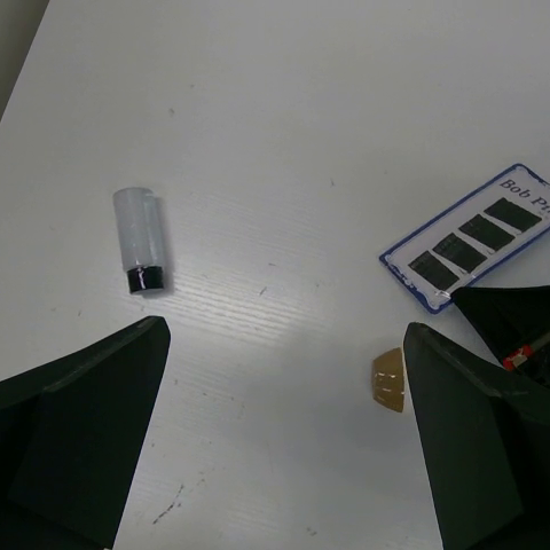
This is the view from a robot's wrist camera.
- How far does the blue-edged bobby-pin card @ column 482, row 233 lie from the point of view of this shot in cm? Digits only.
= 41.2
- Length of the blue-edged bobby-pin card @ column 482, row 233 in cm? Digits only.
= 17.3
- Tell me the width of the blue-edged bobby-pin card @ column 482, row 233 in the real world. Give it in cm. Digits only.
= 7.1
